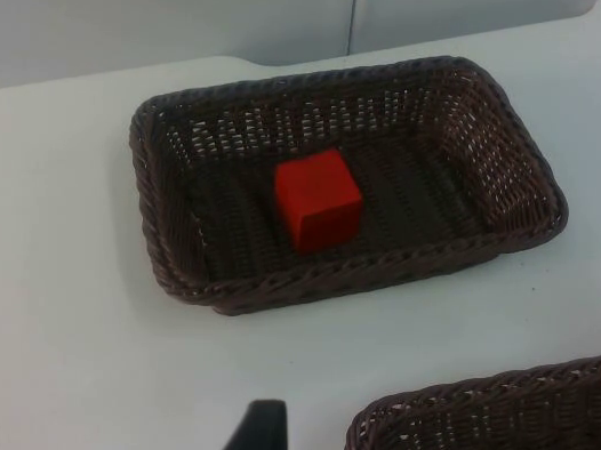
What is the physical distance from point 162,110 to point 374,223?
18.4cm

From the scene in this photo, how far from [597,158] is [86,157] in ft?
1.451

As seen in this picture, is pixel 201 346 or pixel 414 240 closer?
pixel 201 346

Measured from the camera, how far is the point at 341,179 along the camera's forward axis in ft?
1.649

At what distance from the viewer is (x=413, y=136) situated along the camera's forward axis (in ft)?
1.993

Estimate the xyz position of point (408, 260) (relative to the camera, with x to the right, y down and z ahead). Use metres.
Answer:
(0.072, 0.024, 0.462)

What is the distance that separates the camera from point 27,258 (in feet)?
1.749

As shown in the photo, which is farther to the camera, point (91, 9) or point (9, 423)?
point (91, 9)

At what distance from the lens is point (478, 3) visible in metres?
0.734

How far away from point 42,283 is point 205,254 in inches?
4.74

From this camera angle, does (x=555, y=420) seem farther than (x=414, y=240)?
No

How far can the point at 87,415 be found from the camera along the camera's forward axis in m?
0.460

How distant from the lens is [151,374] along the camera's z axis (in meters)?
0.480

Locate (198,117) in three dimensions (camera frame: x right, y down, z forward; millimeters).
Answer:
(-80, -84, 551)

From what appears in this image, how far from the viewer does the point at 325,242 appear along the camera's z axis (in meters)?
0.521

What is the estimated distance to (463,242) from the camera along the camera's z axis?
474mm

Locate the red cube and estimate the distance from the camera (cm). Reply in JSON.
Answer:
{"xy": [318, 200], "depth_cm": 49.1}

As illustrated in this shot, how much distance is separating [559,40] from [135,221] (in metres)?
0.463
